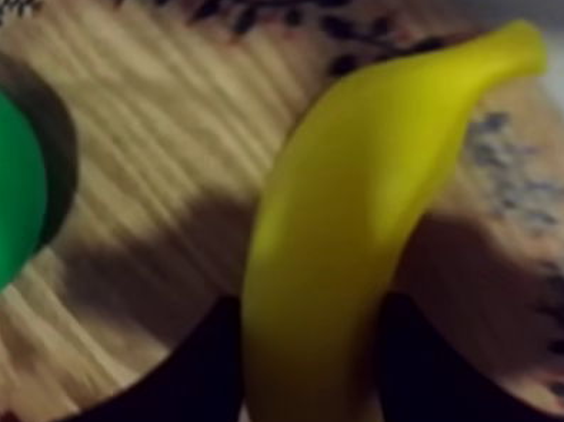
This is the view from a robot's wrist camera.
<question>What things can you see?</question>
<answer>I can see a yellow banana, part of a rounded green object, a wood-patterned surface with dark leafy designs, and two dark gripper fingers.</answer>
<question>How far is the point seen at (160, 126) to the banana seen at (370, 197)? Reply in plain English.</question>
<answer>Measured point to point, the point seen at (160, 126) and the banana seen at (370, 197) are 6.3 centimetres apart.</answer>
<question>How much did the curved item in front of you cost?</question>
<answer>I can't tell its price from a photo.</answer>
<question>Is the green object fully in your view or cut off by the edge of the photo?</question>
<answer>Cut off by the edge</answer>
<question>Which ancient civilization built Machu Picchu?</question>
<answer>The Inca</answer>
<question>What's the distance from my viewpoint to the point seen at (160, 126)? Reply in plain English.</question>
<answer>From the viewpoint of this photo, the point seen at (160, 126) is 14.7 centimetres away.</answer>
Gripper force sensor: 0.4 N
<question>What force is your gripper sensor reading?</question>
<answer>My gripper force sensor reads 0.4 N.</answer>
